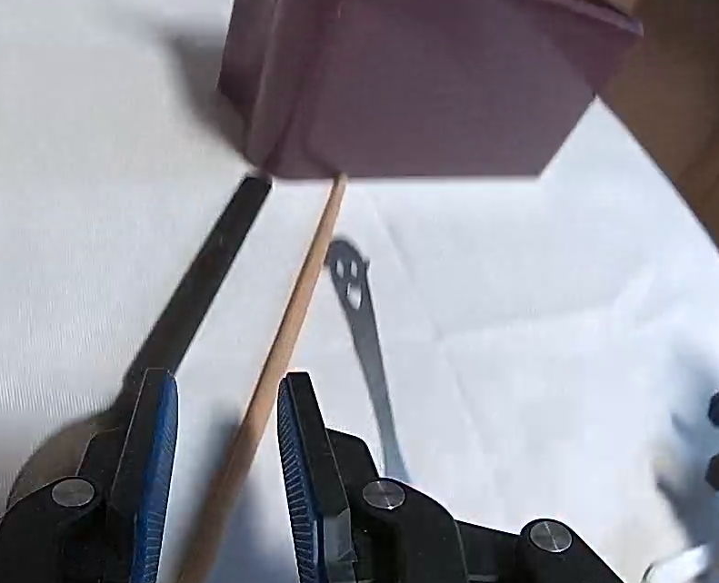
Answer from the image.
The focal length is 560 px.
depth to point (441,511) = 8.1 cm
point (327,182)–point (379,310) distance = 6.5 cm
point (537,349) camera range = 22.0 cm
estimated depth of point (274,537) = 14.0 cm
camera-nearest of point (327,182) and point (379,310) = Point (379,310)
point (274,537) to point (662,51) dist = 68.2 cm
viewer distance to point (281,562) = 13.6 cm
